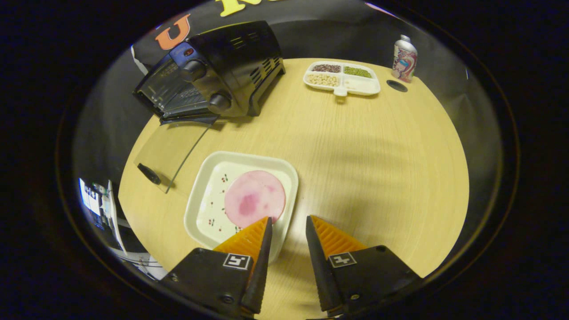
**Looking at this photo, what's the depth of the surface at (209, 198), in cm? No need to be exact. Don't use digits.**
eighteen centimetres

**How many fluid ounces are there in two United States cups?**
16 fluid ounces

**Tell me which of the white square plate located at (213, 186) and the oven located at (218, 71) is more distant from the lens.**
the white square plate

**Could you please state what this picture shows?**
The picture shows a wide-angle view of a gripper above a light wooden table that holds a black toaster oven, a tray with a round pink item, a divided tray of small pieces, and a bottle.

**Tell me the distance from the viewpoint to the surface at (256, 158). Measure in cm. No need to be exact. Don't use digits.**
seventeen centimetres

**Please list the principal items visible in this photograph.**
Toaster oven, two pale trays, pink disc, bottle, table, gripper jaws.

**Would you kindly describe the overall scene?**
A fisheye camera looks down on a light wooden table, with the black and orange jaws of a gripper at the bottom of the view. A pale tray holding a flat, round pink item lies near the jaws, while a black toaster oven with its door open stands towards the upper left. Farther back are a divided tray containing small pieces of different colours and a decorated bottle, and colourful letters appear on the dark background.

